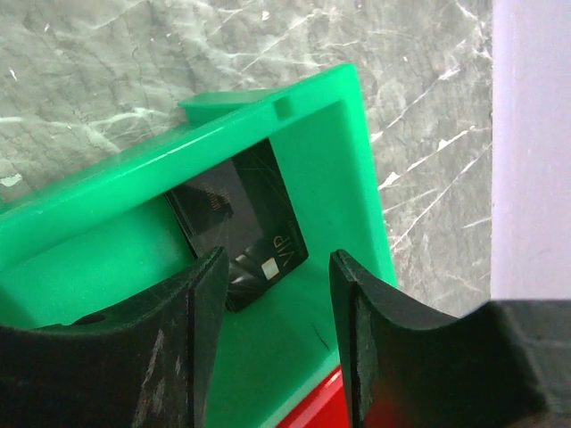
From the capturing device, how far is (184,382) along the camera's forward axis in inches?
3.39

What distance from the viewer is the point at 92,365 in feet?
0.164

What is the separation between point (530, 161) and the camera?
1.231ft

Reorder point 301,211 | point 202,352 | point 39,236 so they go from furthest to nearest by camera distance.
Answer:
1. point 301,211
2. point 202,352
3. point 39,236

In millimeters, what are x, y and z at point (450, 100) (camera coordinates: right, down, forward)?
(138, -97, 304)

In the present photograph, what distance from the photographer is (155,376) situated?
6.8 cm

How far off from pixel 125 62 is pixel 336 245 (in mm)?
127

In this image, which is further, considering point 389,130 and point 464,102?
point 464,102

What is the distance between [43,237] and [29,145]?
0.266 feet

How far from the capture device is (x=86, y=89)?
5.64 inches

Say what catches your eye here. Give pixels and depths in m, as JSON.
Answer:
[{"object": "dark credit card", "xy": [236, 215], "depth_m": 0.176}, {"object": "green bin", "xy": [330, 134], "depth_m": 0.135}]

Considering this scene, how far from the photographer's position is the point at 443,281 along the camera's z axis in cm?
37.3

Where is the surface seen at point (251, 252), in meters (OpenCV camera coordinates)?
(-0.022, 0.022, 0.186)

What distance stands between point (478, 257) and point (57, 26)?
43.6cm

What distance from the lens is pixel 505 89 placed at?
355mm

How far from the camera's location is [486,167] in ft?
1.227

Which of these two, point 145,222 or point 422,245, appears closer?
point 145,222

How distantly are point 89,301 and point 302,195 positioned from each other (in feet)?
0.368
